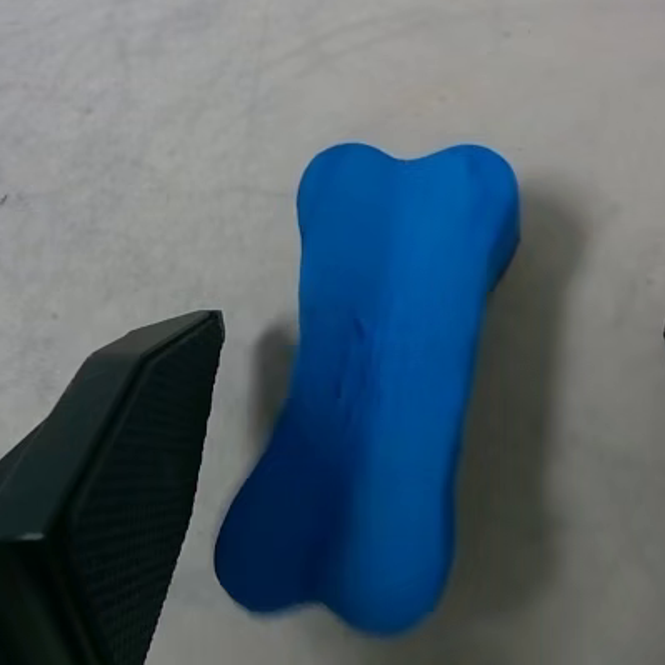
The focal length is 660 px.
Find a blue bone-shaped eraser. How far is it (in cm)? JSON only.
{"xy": [389, 384], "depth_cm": 9.4}
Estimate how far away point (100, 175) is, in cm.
13.9
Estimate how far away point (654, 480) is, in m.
0.10
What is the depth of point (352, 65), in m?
0.14
